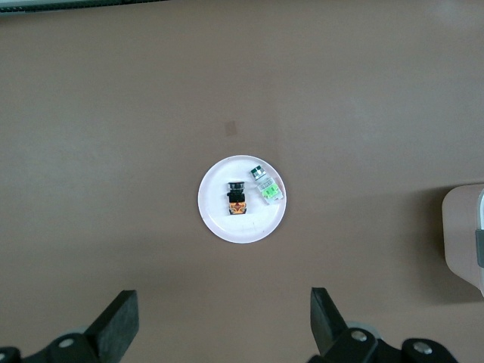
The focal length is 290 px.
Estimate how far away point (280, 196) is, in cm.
60.9
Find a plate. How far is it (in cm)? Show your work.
Location: (242, 227)
Edges: (197, 199), (286, 199)
Size in pixels = 286 - 197 = 89 px
Real size ~ 18.7 cm
Depth = focal length * real size / size in pixels = 290 * 18.7 / 89 = 60.9 cm
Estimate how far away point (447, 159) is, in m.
0.623
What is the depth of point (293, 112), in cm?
62.0
